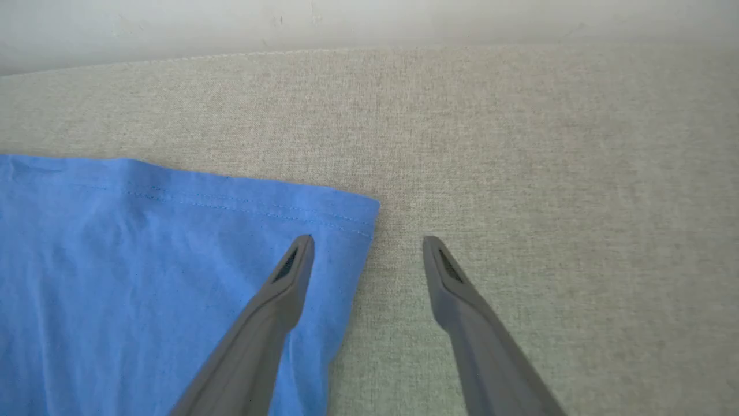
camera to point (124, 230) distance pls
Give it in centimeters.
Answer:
14.4 cm
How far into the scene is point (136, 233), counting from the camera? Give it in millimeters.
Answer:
143 mm
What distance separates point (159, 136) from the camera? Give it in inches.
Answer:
6.6 in
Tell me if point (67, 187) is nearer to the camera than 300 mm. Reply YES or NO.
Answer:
YES
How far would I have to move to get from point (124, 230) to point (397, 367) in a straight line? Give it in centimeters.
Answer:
15.0 cm
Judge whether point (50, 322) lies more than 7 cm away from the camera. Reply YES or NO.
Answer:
YES
